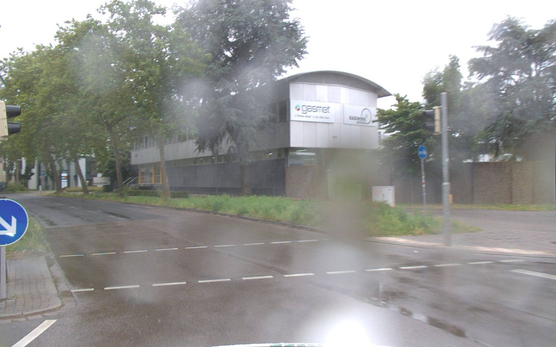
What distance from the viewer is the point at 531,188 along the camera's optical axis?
2592cm

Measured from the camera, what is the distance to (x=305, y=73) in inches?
1388

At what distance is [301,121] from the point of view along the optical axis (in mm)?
35505

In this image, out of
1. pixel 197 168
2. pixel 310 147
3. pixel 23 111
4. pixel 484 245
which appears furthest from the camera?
pixel 197 168

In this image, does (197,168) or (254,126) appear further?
(197,168)

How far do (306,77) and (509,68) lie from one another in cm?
2683

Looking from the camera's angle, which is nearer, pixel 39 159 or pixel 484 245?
pixel 39 159

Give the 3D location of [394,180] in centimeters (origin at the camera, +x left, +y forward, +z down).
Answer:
(-723, 3025, 61)

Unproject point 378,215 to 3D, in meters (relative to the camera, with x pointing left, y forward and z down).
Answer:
(-2.83, 13.86, 1.27)

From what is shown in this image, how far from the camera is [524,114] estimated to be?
46.6 m

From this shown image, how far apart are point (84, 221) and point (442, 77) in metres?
21.9

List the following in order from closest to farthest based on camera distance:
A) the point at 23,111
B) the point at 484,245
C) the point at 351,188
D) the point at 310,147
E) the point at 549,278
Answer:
the point at 549,278 < the point at 484,245 < the point at 351,188 < the point at 310,147 < the point at 23,111

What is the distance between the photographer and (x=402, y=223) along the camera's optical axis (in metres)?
13.3

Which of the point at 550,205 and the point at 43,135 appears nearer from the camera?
the point at 43,135

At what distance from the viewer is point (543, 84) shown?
45.9 meters

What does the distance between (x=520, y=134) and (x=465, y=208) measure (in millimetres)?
33423

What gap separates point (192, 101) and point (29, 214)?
91.7 feet

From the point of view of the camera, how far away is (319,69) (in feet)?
118

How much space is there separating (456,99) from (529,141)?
22.0 metres

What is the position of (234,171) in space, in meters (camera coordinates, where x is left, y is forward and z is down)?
(4.42, 43.46, 0.07)

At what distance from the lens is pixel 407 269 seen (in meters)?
7.90

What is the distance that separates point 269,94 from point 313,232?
2138 centimetres

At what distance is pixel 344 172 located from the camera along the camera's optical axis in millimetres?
32796
